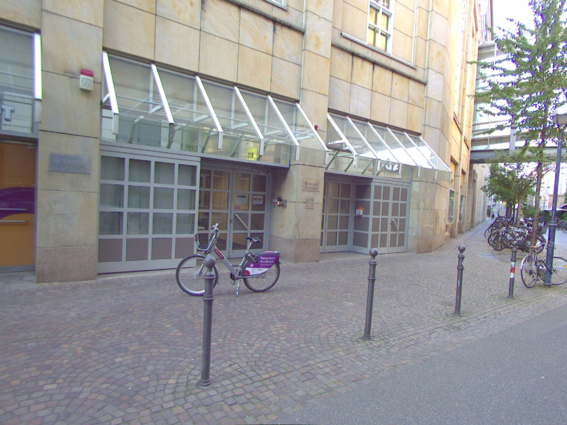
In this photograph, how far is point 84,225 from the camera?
19.4 ft

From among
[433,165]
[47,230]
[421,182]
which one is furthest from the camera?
[421,182]

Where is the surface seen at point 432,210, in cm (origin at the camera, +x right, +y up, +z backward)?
(534, 5, -1252)

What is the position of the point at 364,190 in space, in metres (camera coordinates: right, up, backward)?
(2.55, 0.66, -10.99)

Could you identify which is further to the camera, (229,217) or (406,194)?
(406,194)

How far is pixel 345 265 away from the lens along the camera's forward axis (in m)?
8.61

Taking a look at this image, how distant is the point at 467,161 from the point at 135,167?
26669 millimetres

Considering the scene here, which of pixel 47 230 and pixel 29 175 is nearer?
pixel 47 230

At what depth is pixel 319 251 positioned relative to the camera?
414 inches

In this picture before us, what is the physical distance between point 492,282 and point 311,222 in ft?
13.9

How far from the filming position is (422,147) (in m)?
11.7

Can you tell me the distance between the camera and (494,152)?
1997cm

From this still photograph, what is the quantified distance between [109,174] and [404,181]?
9.12m

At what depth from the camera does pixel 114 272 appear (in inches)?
258

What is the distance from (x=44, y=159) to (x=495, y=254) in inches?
524

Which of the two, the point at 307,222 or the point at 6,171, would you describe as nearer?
the point at 6,171

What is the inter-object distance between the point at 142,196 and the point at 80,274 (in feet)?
5.90

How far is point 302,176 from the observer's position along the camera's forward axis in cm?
872

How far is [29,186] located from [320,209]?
7314 mm

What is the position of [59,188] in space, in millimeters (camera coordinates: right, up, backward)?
(-3650, 378, -5646)

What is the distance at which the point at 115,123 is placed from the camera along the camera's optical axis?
19.9ft

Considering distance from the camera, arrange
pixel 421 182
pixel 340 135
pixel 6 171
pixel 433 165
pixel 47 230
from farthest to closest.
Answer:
pixel 421 182 → pixel 433 165 → pixel 340 135 → pixel 6 171 → pixel 47 230

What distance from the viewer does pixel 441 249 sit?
12396 mm
